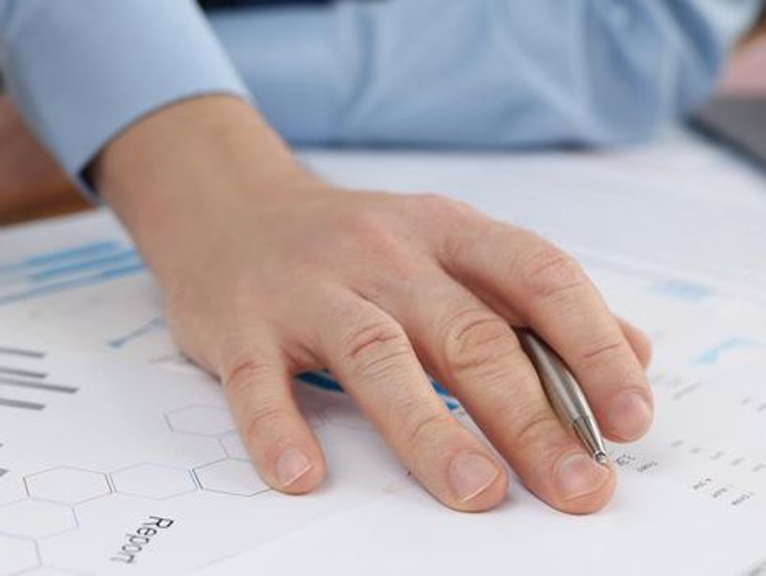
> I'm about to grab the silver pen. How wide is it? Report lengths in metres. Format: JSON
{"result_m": 0.009}
